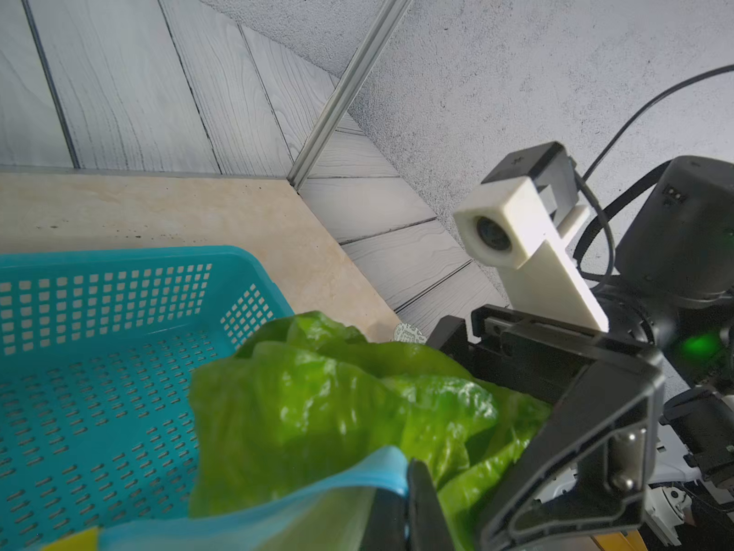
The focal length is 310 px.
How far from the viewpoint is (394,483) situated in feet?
0.249

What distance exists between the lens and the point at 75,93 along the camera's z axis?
0.427 metres

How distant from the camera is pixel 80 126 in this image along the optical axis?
1.481ft

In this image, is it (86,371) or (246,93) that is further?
(246,93)

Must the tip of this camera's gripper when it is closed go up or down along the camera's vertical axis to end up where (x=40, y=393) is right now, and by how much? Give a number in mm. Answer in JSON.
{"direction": "down", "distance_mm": 44}

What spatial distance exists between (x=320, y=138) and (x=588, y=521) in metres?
0.753

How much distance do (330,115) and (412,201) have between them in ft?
0.834

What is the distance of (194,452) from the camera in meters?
0.337

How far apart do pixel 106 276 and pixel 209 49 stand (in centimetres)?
36.2

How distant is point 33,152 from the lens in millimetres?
434

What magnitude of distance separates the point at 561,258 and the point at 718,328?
14.3 cm

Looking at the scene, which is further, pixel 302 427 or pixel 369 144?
pixel 369 144

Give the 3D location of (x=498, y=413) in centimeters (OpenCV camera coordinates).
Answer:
(5.0, 4.9, 10.9)

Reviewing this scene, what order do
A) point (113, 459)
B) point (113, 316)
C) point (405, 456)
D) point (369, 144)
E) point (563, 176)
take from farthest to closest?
1. point (369, 144)
2. point (113, 316)
3. point (113, 459)
4. point (563, 176)
5. point (405, 456)

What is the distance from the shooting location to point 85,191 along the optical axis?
448 mm

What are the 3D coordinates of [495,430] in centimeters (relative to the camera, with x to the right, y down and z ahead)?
(4.7, 5.3, 10.6)

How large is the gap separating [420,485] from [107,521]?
338 millimetres

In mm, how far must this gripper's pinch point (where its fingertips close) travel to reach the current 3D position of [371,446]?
9

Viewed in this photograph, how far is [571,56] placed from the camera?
0.519 meters

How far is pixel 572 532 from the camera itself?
0.345ft

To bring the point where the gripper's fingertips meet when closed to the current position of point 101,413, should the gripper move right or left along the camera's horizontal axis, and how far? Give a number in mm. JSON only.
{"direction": "left", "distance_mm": 264}

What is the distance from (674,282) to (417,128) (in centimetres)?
61.0

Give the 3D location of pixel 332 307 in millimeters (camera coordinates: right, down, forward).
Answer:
(-63, 62, 612)

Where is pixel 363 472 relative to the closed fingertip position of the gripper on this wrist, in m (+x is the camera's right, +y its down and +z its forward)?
(-0.010, -0.008, -0.014)

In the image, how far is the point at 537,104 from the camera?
21.97 inches

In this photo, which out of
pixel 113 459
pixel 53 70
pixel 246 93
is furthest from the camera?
pixel 246 93

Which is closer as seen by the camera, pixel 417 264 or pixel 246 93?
pixel 246 93
